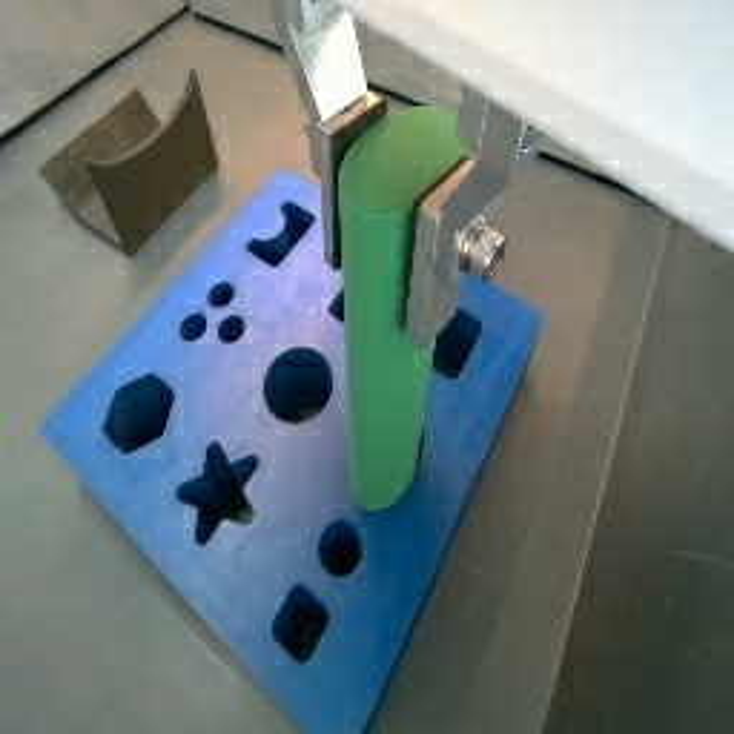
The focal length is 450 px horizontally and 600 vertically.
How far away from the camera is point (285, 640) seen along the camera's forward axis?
0.758 feet

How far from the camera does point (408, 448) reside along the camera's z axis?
0.211 meters

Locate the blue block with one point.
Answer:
[159,431]

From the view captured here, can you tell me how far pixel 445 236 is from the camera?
0.114 metres

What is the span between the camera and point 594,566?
263 millimetres

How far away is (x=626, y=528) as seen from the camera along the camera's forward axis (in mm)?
251

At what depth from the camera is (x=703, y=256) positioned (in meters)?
0.313

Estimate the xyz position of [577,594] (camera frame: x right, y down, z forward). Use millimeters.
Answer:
(130, 100, 264)

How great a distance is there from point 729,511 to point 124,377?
32.6 centimetres

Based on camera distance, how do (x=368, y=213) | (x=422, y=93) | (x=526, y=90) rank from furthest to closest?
(x=422, y=93)
(x=368, y=213)
(x=526, y=90)

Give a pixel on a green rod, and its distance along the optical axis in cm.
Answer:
(382, 345), 15.6 cm

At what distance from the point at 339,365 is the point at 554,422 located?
15.7 cm

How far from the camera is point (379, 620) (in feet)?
0.705

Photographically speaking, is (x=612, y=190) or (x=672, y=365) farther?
(x=612, y=190)

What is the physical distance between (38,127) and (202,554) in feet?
1.593

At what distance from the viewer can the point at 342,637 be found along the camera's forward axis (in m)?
0.212

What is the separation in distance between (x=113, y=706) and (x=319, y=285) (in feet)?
0.737

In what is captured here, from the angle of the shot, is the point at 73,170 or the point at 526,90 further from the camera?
the point at 73,170

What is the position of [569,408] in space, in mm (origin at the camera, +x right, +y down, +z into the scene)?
(151, 21, 320)
